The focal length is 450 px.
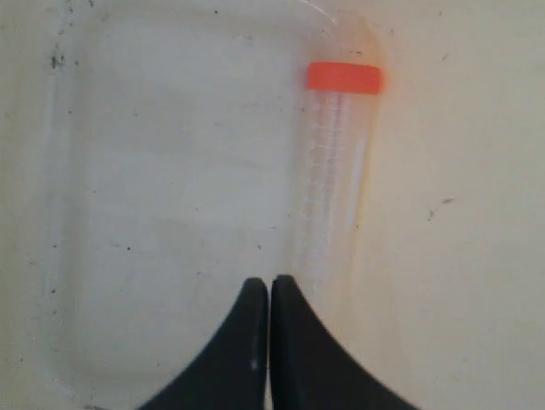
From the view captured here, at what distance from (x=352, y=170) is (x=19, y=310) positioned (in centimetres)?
17.2

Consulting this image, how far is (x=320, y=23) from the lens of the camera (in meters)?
0.216

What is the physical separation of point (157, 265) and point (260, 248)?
5.2cm

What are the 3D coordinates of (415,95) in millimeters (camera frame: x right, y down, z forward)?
(68, -52, 214)

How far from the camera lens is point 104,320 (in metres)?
0.223

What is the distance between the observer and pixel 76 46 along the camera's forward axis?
19.6cm

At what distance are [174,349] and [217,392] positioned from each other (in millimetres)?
176

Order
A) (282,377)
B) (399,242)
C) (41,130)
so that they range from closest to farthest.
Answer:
1. (282,377)
2. (41,130)
3. (399,242)

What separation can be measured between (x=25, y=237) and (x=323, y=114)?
0.151m

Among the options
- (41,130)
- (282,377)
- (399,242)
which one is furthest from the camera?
(399,242)

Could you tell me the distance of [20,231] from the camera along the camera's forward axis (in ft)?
0.675

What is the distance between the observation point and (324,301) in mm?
243

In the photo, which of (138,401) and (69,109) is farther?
(138,401)

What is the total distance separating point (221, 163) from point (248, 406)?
0.164 metres

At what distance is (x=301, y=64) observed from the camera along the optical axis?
0.720ft

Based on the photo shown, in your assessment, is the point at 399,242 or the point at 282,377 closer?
the point at 282,377

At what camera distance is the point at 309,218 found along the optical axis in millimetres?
233

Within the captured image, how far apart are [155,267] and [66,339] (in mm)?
54

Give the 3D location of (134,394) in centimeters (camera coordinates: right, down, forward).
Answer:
(-7.0, 9.6, 23.4)

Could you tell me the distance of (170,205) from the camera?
0.718 ft

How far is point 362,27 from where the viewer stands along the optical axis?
21.4 cm

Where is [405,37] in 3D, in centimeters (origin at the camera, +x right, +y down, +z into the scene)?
(6.0, -7.6, 20.5)
